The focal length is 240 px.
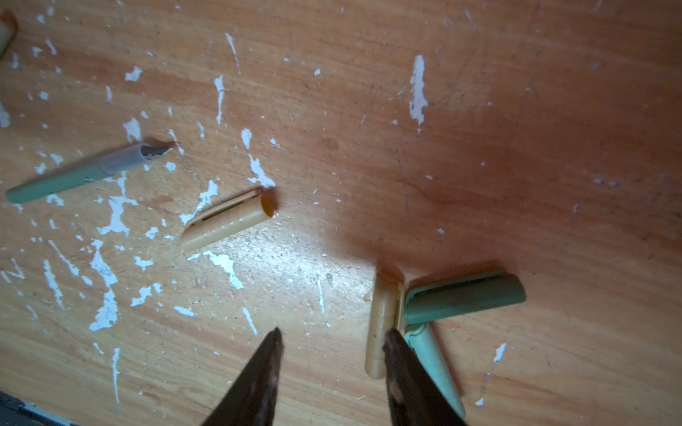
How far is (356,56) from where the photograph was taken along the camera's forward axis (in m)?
0.115

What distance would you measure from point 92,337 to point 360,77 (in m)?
0.255

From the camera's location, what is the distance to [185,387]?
6.90 inches

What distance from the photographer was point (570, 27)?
0.332 ft

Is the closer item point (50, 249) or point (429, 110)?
point (429, 110)

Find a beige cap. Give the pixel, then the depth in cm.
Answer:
[380, 324], 13.2 cm

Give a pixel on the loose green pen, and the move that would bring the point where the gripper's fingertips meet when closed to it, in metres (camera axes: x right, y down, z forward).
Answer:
(84, 173), offset (-0.146, -0.069, 0.046)

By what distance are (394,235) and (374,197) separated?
23 millimetres

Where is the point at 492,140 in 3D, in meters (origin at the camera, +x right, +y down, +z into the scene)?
(0.076, -0.030, 0.114)

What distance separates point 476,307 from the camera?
0.120 metres

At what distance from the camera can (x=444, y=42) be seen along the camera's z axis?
0.109m

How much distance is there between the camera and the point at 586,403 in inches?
5.20

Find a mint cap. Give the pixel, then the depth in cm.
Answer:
(432,361), 13.0 cm

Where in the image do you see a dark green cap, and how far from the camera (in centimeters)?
(464,296), 12.1 centimeters

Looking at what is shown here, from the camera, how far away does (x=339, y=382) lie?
154mm

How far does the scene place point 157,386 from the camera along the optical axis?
179 mm

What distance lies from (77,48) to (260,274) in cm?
16.0

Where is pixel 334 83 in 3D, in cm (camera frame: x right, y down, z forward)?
(0.1, -5.7, 11.9)

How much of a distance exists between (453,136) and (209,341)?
192 mm

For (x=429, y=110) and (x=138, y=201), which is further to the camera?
(x=138, y=201)

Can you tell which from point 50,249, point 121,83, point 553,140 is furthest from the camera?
point 50,249
